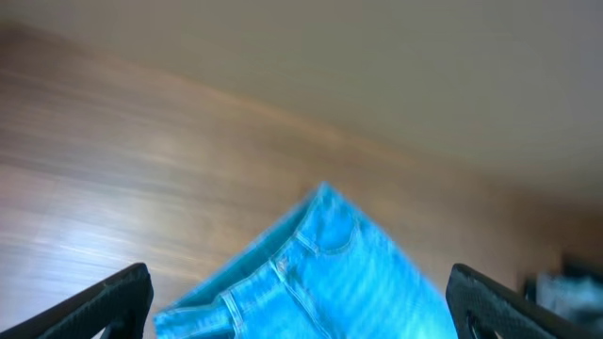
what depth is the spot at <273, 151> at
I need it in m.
0.622 m
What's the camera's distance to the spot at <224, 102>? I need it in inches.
25.3 in
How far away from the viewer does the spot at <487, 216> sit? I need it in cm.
71.6 cm
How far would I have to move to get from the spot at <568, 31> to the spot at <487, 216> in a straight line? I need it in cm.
42.5 cm
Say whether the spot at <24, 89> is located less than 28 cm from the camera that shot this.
nope
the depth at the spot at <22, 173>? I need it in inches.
18.3 in
